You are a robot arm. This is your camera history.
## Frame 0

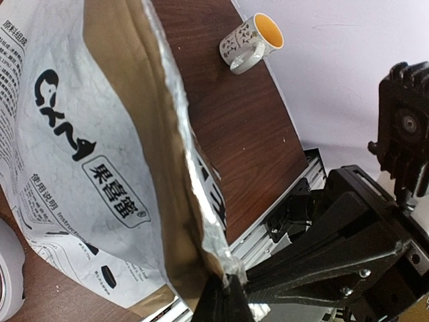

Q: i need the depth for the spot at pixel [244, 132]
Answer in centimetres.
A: 48 cm
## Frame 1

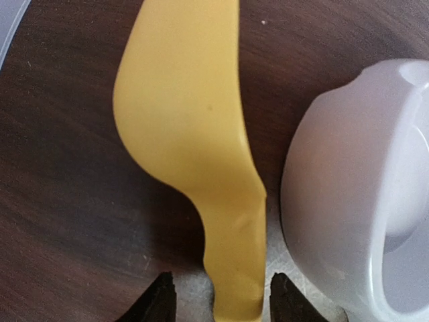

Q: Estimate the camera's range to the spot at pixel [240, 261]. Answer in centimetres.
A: 7 cm
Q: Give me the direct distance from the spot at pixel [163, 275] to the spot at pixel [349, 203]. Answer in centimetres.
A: 8 cm
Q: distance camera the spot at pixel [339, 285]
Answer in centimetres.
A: 8 cm
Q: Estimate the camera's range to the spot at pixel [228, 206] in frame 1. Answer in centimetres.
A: 7 cm
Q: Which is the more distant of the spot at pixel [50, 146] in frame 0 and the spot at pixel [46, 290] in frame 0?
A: The spot at pixel [46, 290] in frame 0
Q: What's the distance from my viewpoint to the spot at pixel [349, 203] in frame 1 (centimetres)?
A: 7 cm
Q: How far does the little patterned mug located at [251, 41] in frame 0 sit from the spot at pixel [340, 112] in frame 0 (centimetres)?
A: 32 cm
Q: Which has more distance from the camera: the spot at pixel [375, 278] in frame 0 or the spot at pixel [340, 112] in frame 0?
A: The spot at pixel [340, 112] in frame 0
